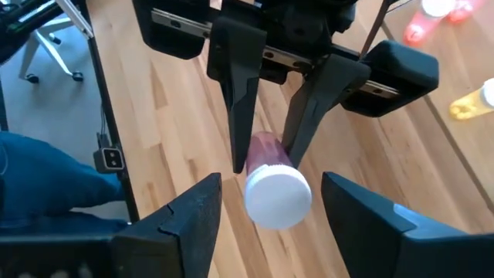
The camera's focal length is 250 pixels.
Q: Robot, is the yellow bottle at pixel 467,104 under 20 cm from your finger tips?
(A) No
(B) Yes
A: A
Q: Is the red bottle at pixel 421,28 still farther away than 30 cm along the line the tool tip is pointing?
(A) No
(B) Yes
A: A
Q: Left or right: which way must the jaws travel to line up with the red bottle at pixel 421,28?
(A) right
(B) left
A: A
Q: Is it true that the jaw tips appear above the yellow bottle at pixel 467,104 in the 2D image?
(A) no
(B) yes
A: A
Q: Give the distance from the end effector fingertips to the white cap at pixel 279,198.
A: 0.7 cm
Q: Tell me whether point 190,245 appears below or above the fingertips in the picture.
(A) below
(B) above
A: A
